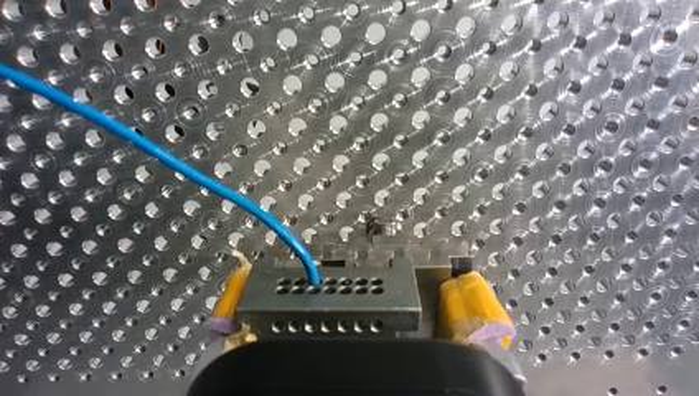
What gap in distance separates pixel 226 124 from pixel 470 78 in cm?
11.9

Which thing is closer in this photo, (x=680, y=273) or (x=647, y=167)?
(x=647, y=167)

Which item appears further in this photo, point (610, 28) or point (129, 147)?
point (129, 147)

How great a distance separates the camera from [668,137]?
24.1cm

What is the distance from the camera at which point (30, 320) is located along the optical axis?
295 millimetres

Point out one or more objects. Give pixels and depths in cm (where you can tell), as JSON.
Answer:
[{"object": "connector", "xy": [330, 301]}, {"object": "cable", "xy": [165, 155]}, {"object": "table", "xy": [534, 124], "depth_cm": 24.0}]

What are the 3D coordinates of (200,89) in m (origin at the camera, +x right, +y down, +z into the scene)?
(-0.072, -0.058, 0.236)

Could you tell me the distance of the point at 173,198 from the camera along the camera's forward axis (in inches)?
10.23

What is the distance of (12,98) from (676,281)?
35.8 cm

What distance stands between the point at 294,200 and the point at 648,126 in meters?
0.177

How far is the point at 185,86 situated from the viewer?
23.6 centimetres

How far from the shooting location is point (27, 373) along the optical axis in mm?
312

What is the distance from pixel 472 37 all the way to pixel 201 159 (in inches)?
5.59

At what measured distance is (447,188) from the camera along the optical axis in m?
0.255

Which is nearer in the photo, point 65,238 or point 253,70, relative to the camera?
point 253,70

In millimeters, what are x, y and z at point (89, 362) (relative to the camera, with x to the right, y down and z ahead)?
(-161, 93, 307)

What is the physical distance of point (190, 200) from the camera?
26.0cm

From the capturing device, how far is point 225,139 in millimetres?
246
